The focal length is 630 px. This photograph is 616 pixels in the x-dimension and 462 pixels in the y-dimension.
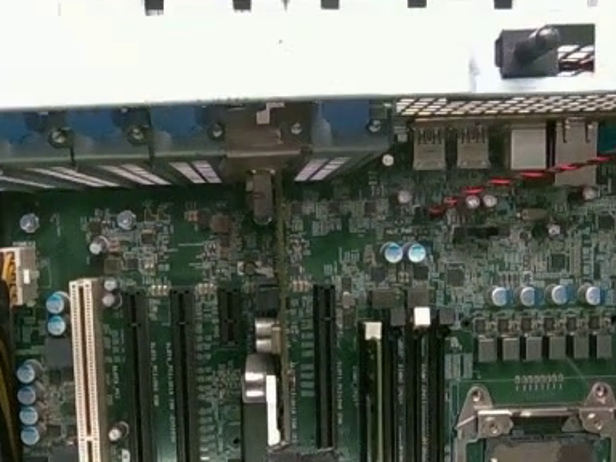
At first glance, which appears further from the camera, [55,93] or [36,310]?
[36,310]

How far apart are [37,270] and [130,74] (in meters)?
0.171

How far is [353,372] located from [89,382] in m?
0.113

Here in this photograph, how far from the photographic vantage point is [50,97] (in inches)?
4.74

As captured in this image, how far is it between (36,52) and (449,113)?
15.9 cm

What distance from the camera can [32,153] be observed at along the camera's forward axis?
160mm

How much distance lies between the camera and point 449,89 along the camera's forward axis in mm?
127

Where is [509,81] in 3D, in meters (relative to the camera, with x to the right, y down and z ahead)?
(0.039, -0.029, 0.129)

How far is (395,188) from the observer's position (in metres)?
0.277

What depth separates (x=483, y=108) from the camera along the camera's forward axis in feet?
0.768

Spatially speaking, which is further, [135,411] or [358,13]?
[135,411]

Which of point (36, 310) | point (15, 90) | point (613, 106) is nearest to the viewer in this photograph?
point (15, 90)

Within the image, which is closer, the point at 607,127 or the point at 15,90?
the point at 15,90

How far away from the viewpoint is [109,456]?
0.869ft

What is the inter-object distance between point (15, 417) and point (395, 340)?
0.551 ft

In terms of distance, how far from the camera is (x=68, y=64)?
0.120 metres

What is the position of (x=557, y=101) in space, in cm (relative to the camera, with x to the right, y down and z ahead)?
(8.6, -4.4, 22.8)

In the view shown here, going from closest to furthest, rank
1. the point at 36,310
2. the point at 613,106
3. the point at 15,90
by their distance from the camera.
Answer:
the point at 15,90
the point at 613,106
the point at 36,310

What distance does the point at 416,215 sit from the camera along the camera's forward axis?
278 millimetres

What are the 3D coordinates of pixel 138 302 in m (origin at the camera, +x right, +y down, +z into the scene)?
(-0.072, 0.030, 0.263)

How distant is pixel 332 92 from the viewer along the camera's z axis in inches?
4.93

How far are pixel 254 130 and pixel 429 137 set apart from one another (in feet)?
0.390

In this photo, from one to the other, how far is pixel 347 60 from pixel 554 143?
0.159 metres
